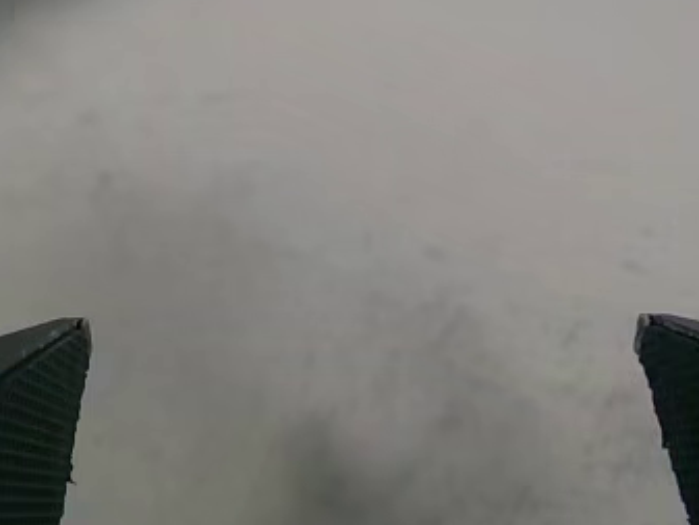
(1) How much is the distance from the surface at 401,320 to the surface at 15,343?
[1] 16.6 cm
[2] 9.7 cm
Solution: 2
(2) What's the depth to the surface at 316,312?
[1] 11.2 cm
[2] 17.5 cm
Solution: 2
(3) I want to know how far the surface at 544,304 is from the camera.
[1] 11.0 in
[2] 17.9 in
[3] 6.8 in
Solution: 3
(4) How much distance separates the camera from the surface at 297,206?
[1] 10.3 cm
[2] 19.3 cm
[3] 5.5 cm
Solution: 2
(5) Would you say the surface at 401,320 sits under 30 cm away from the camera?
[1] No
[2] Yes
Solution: 2
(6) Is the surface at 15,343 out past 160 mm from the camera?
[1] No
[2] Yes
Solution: 1
